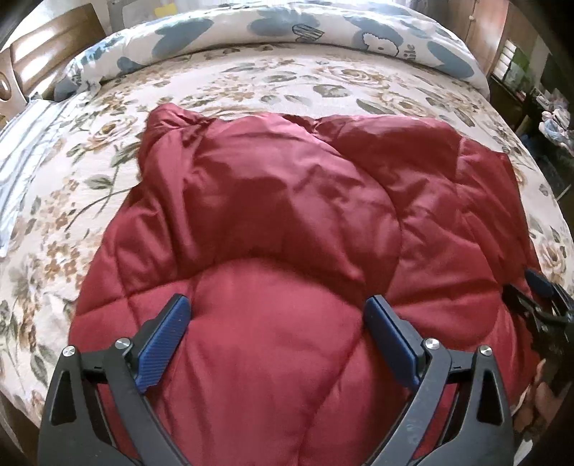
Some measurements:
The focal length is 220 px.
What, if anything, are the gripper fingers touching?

A bulky piece of red fabric

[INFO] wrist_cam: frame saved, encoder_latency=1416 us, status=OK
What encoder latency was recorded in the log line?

1416 us

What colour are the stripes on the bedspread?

It is not striped; it has a floral pattern.

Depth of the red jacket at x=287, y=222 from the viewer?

11.1 centimetres

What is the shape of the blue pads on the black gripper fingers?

Elongated with rounded ends

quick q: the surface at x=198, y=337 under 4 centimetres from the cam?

no

